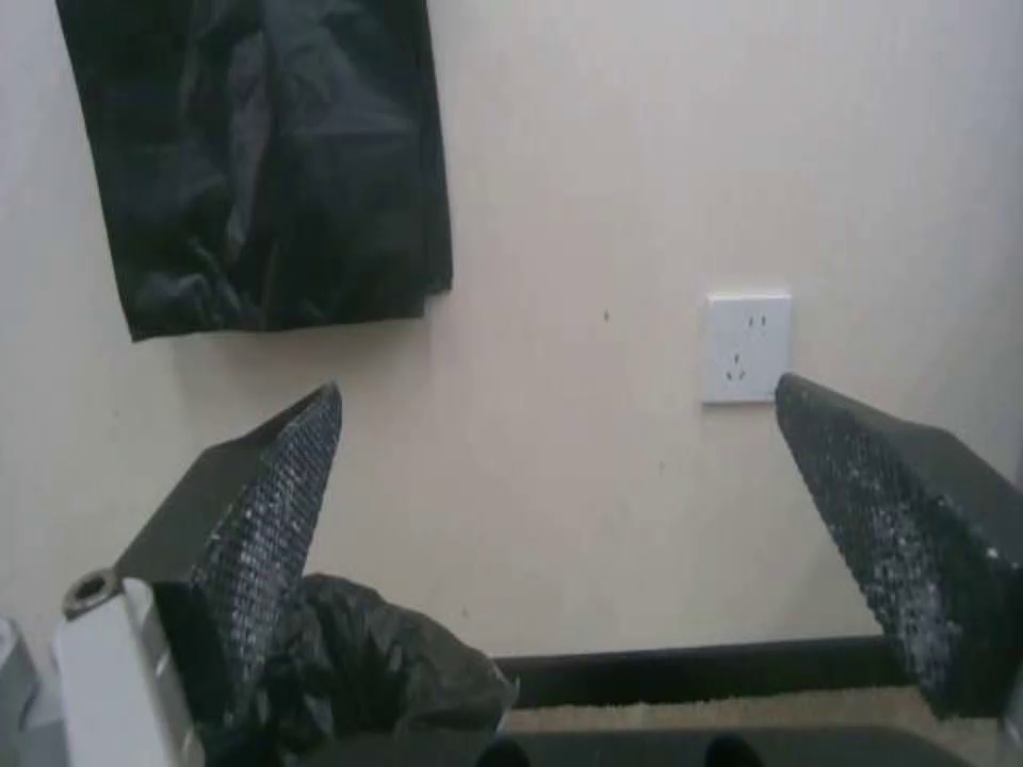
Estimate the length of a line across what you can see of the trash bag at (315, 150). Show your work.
Physical size ~ 31.0 cm
Edges: (96, 171), (440, 139)
Apparent size = sqrt((440 - 96)**2 + (171 - 139)**2) = 345 px
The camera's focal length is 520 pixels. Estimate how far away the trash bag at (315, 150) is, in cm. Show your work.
Depth = focal length * physical size / apparent size = 520 * 31.0 / 345 = 46.7 cm
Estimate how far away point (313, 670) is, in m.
0.380
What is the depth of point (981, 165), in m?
0.525
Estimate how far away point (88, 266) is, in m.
0.549
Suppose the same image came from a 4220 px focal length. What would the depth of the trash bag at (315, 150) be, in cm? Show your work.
Depth = focal length * physical size / apparent size = 4220 * 31.0 / 345 = 379.2 cm
